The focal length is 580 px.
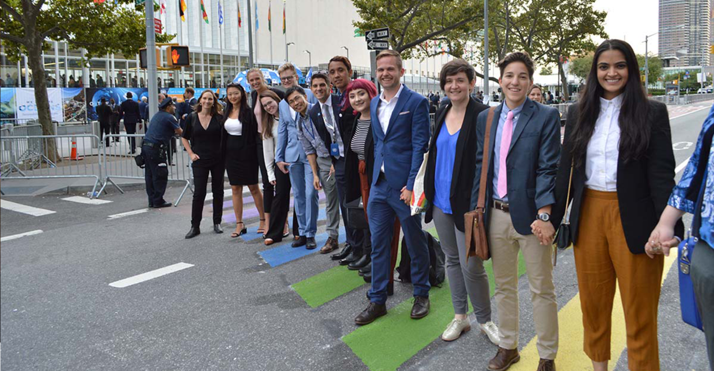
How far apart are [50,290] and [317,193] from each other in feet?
9.54

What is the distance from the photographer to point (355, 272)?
6016 mm

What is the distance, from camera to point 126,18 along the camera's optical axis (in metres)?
17.5

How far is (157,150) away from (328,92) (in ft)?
16.4

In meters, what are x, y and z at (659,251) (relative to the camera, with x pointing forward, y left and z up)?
(2.69, -1.39, -0.30)

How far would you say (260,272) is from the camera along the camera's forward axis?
6102 mm

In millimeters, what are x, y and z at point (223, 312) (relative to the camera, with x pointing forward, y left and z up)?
(4906, 1117, -1069)

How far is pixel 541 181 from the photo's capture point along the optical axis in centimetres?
330

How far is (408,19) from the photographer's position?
26.8 meters

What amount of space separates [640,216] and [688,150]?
1491cm

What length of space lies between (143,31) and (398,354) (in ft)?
53.6

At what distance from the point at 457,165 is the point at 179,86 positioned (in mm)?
42936

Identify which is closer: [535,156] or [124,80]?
[535,156]

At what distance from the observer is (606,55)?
298 cm

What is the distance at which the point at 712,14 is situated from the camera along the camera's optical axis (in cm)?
1112

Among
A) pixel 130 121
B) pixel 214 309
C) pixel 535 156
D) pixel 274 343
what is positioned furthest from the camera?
pixel 130 121

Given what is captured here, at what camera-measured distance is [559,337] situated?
4234mm

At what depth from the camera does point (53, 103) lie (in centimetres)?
2667

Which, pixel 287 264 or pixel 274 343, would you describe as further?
pixel 287 264

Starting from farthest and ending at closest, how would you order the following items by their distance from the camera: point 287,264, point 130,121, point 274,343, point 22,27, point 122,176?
point 130,121 > point 22,27 > point 122,176 > point 287,264 > point 274,343

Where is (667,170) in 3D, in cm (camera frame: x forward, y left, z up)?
(285, -152, 7)

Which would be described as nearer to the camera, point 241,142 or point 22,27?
point 241,142

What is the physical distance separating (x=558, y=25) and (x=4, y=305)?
40.6 metres
